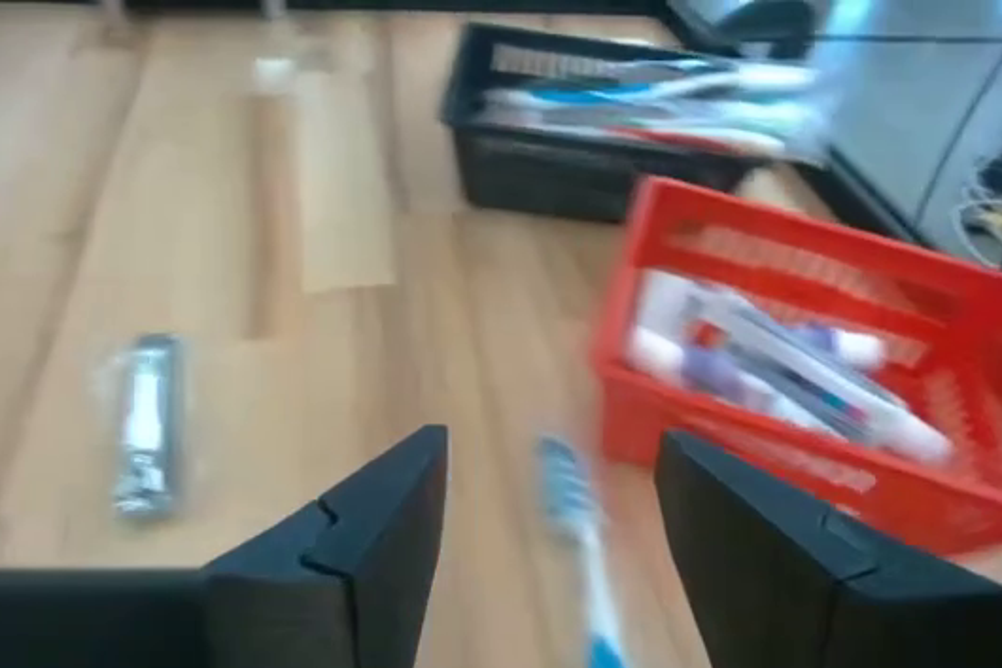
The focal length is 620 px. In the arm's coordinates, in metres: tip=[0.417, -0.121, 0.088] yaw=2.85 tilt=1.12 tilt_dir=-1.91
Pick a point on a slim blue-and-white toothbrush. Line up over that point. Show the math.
Slim blue-and-white toothbrush: pixel (590, 574)
Where the gripper would land: (508, 636)
Offset right in the image ≈ 0.025 m
Offset up in the image ≈ 0.018 m
Image right, in the arm's axes = (cos(yaw), sin(yaw)) = (cos(2.85), sin(2.85)) = (-0.958, 0.287)
Image up, in the arm's axes = (-sin(yaw), cos(yaw)) = (-0.287, -0.958)
Move = offset right × image right + offset up × image up = 0.025 × (-0.958, 0.287) + 0.018 × (-0.287, -0.958) = (-0.029, -0.010) m
New position = tip + move = (0.417, -0.121) + (-0.029, -0.010) = (0.388, -0.131) m
Distance to move = √((-0.029)² + (-0.010)²) = 0.031 m
Lined up already (within 0.02 m)? 0.031 ≥ 0.02, so no
